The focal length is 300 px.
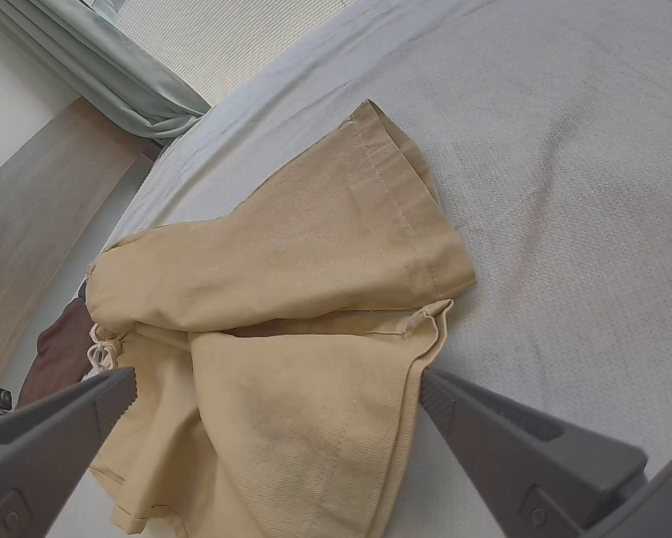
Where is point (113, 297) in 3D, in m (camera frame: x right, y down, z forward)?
(-0.224, 0.037, 0.255)

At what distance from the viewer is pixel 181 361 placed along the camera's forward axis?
0.688 ft

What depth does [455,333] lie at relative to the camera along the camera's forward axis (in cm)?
14.6

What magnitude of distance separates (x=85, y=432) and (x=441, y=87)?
32.5 cm

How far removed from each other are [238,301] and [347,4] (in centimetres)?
116.7

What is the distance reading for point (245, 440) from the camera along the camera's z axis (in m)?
0.125

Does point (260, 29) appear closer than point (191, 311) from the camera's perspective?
No

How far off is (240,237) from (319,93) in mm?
310

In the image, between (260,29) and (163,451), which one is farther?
(260,29)

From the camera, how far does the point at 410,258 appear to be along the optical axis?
0.149m

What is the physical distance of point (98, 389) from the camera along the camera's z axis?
0.066 meters

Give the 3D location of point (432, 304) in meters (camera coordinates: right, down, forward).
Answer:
(0.046, 0.017, 0.143)

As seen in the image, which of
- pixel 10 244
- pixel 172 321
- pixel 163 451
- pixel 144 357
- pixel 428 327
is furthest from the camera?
pixel 10 244

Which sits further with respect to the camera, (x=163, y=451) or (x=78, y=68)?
(x=78, y=68)

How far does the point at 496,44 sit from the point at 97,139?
53.95 inches

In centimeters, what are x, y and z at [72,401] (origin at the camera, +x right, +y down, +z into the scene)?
(-6.4, 3.7, 5.6)

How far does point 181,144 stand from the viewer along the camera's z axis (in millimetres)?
965

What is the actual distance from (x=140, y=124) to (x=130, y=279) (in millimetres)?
1100

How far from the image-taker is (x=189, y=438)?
17.5 cm

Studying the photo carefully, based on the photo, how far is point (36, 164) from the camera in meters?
0.689

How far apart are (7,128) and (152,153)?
656 millimetres

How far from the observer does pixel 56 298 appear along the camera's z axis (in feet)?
2.355

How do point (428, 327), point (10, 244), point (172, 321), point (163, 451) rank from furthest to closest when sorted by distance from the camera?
point (10, 244) → point (172, 321) → point (163, 451) → point (428, 327)
